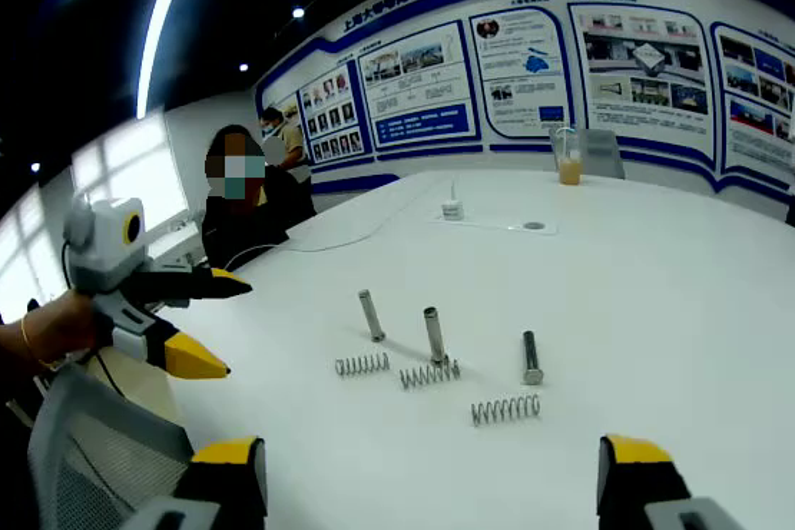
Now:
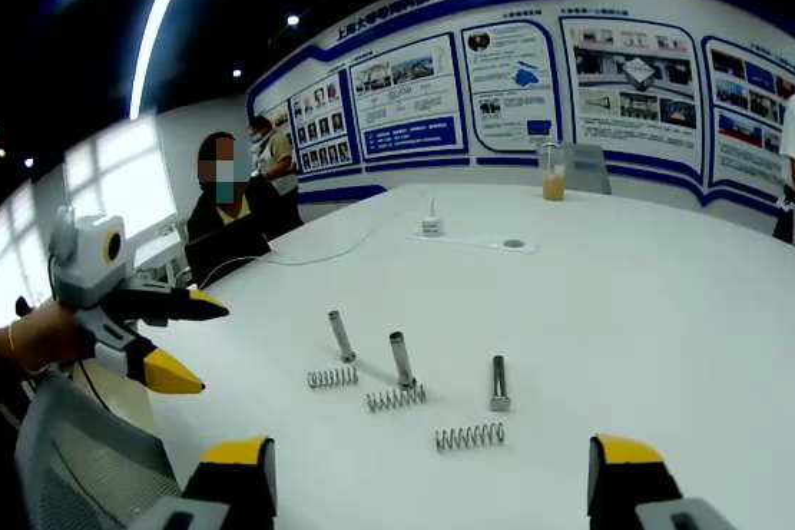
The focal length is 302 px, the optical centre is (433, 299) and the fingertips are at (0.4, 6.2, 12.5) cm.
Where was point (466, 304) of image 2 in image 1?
[492, 283]
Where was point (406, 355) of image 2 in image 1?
[439, 331]
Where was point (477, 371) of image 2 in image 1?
[508, 346]
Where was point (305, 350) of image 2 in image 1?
[333, 333]
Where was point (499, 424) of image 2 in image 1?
[534, 396]
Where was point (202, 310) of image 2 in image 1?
[226, 287]
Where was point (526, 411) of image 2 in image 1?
[558, 384]
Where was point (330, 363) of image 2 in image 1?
[359, 345]
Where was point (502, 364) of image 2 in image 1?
[533, 340]
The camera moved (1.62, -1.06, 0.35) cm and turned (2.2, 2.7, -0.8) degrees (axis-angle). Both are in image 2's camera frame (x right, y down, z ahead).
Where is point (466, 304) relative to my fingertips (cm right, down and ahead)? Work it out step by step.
Same point in image 1: (492, 283)
Lens distortion: too large to triangulate
Estimated depth ≈ 38.1 cm
Right of the camera = (x - centre x) · depth / focal length = (466 - 433) · 38.1 / 302 = 4.2 cm
Down from the camera = (y - centre y) · depth / focal length = (304 - 299) · 38.1 / 302 = 0.6 cm
From the fingertips = (right, down, depth) - fingertips = (4.2, 0.6, 38.1) - (0.4, 6.2, 12.5) = (3.8, -5.6, 25.6) cm
If I closed now, would that point be between the fingertips? no
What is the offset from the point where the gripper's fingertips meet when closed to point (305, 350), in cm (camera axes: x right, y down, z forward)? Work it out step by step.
Same point in image 1: (333, 333)
Lens distortion: too large to triangulate
Estimated depth ≈ 33.4 cm
Right of the camera ≈ -15.2 cm
Down from the camera ≈ 6.0 cm
From the fingertips = (right, down, depth) - fingertips = (-15.2, 6.0, 33.4) - (0.4, 6.2, 12.5) = (-15.6, -0.2, 20.9) cm
If I closed now, would that point be between the fingertips? no
